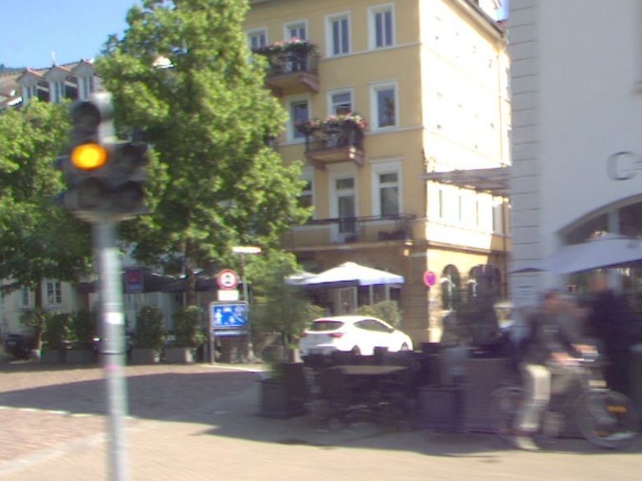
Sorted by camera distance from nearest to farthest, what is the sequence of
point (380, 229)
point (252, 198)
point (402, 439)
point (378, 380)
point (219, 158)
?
1. point (402, 439)
2. point (378, 380)
3. point (219, 158)
4. point (252, 198)
5. point (380, 229)

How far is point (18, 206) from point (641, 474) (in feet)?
89.4

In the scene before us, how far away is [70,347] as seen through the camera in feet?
102

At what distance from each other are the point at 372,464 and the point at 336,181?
26311 millimetres

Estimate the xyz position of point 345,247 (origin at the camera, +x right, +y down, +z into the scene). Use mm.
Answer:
(1060, 255, 32971)

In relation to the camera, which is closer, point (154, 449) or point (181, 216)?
point (154, 449)

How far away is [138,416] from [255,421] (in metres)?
2.08

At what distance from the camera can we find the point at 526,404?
8.73m

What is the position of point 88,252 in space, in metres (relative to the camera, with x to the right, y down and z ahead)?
(-8.03, 0.53, 30.65)

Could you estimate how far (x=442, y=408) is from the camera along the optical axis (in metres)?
10.1

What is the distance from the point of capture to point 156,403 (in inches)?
584

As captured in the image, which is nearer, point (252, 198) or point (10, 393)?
point (10, 393)

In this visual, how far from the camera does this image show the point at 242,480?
7.76 meters

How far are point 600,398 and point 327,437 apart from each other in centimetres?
381

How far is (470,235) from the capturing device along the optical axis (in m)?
35.5

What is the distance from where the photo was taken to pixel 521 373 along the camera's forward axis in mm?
8561

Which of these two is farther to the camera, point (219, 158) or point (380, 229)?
point (380, 229)

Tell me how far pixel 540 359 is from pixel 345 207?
86.5ft

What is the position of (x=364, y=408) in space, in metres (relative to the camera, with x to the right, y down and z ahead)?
(0.70, 2.64, 13.02)

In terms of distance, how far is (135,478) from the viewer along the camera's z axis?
821 cm

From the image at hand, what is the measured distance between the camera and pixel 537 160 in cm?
1364

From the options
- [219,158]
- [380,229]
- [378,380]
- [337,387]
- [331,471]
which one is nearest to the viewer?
[331,471]

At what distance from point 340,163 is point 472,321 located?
943 inches
